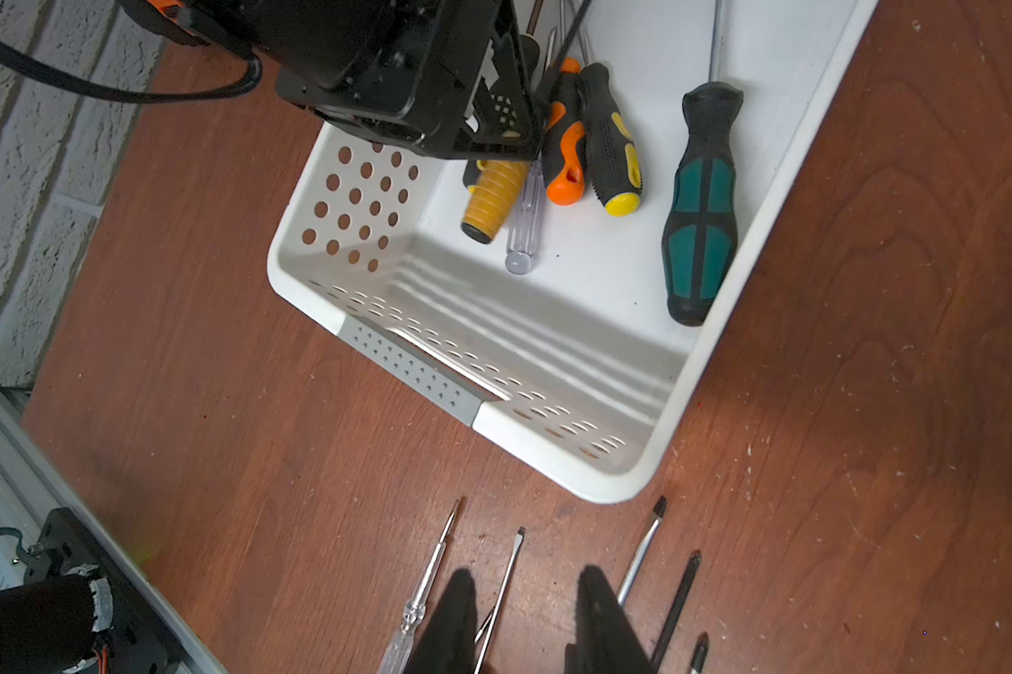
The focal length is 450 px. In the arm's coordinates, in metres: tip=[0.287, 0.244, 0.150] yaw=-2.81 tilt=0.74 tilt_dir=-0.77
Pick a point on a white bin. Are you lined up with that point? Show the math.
White bin: at (553, 355)
Where the gripper would land, going straight down: (633, 495)
Error right in the picture ≈ -0.040 m
Error up in the picture ≈ 0.068 m
Picture right, in the arm's axes = (cos(yaw), sin(yaw)) = (cos(-2.81), sin(-2.81)) = (-0.946, -0.326)
Picture up, in the arm's axes = (-sin(yaw), cos(yaw)) = (0.326, -0.946)
Move = error right × picture right + error up × picture up = -0.040 × (-0.946, -0.326) + 0.068 × (0.326, -0.946) = (0.060, -0.051) m
Goal = tip + move = (0.287, 0.244) + (0.060, -0.051) = (0.347, 0.193) m
Length of the move = √(0.060² + (-0.051)²) = 0.079 m
Lined up (within 0.02 m)? 0.079 ≥ 0.02, so no
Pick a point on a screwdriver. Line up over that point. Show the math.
Screwdriver: at (611, 149)
Where the gripper would land, going straight down: (633, 495)
Error right in the picture ≈ 0.002 m
Error up in the picture ≈ 0.158 m
Picture right, in the arm's axes = (cos(yaw), sin(yaw)) = (cos(-2.81), sin(-2.81)) = (-0.946, -0.326)
Picture up, in the arm's axes = (-sin(yaw), cos(yaw)) = (0.326, -0.946)
Move = error right × picture right + error up × picture up = 0.002 × (-0.946, -0.326) + 0.158 × (0.326, -0.946) = (0.050, -0.150) m
Goal = tip + move = (0.287, 0.244) + (0.050, -0.150) = (0.337, 0.094) m
Length of the move = √(0.050² + (-0.150)²) = 0.158 m
Lined up before moving (within 0.02 m)? 0.158 ≥ 0.02, so no
